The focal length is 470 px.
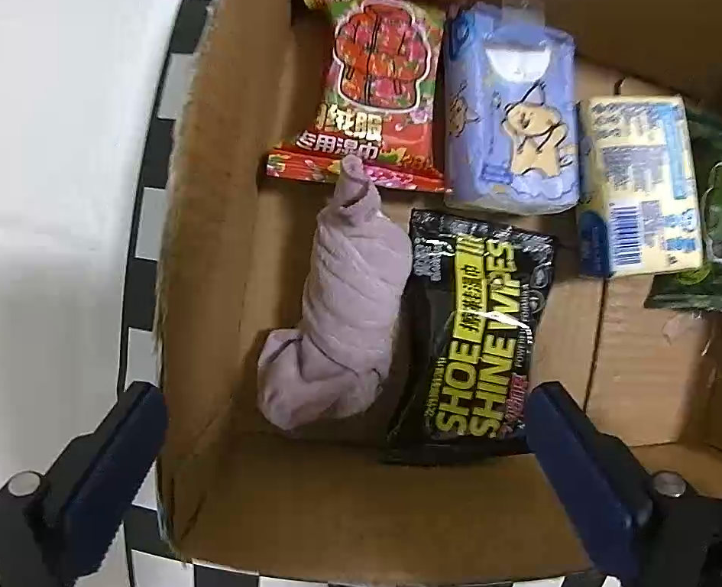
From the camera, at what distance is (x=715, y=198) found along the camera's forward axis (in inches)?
8.18

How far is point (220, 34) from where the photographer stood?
0.122 meters

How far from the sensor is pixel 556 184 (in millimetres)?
209

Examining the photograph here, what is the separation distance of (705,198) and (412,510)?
22.8 centimetres

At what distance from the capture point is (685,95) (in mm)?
237

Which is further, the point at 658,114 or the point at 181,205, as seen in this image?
the point at 658,114

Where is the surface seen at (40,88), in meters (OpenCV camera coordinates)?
(-0.192, -0.118, 0.211)

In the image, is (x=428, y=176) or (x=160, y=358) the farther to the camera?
(x=428, y=176)

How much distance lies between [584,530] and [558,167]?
178 mm

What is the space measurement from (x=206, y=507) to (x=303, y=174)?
142 millimetres

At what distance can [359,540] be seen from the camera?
0.153 m

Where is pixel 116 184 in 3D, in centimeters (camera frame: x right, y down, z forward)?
(-13.2, -5.7, 22.3)

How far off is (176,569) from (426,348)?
215 millimetres

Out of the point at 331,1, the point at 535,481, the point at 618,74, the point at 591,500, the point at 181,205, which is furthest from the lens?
the point at 618,74

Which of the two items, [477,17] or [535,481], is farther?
[535,481]

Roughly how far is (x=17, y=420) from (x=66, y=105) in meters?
0.197

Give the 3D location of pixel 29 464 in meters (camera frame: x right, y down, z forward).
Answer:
(-0.211, 0.116, 0.232)

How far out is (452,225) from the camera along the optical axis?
0.231 m

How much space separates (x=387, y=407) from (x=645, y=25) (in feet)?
0.793

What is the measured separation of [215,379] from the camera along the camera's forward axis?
179 millimetres

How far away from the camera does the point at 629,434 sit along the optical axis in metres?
0.255

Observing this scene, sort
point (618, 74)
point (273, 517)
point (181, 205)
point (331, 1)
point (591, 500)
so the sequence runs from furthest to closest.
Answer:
point (618, 74)
point (331, 1)
point (273, 517)
point (181, 205)
point (591, 500)

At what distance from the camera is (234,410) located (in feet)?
0.734
